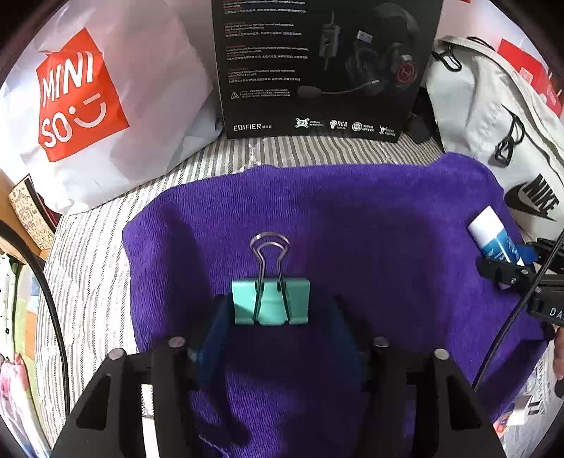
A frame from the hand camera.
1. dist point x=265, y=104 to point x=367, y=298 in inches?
7 in
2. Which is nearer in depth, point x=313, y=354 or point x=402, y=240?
Point x=313, y=354
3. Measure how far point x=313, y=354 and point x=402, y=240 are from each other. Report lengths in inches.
4 in
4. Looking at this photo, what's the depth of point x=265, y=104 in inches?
7 in
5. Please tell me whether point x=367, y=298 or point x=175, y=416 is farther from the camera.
Point x=367, y=298
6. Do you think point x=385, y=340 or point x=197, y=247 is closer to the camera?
Point x=385, y=340
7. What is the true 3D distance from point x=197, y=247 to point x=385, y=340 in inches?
5 in
